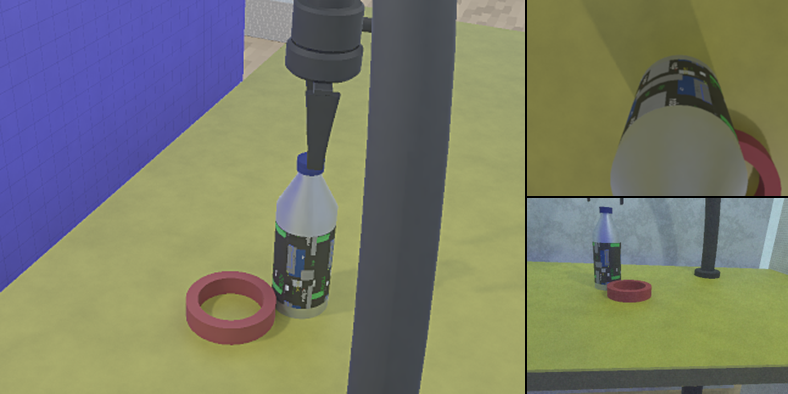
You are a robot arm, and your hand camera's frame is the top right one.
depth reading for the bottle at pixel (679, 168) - 15.7 cm.
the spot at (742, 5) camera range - 28.7 cm.
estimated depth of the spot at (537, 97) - 32.0 cm.
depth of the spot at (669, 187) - 15.1 cm.
